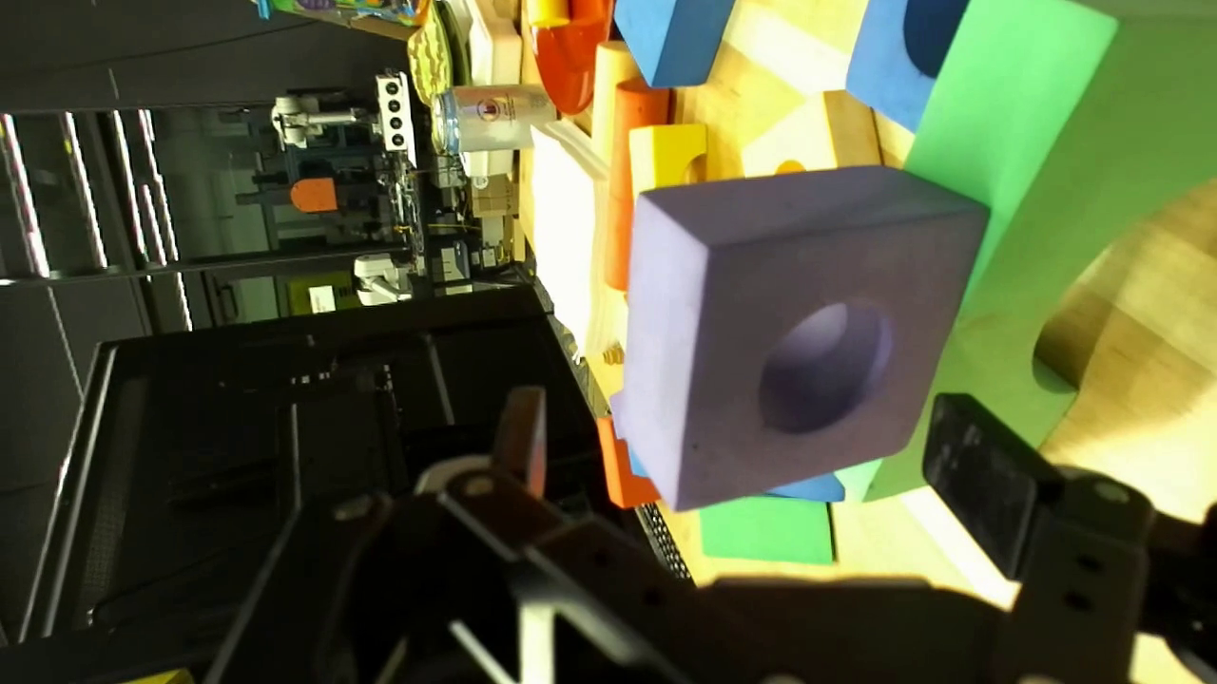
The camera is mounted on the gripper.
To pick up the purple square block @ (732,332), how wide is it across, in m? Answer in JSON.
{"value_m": 0.084}

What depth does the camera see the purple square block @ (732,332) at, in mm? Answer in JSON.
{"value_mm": 151}

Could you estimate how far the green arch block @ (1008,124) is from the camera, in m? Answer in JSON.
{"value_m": 0.159}

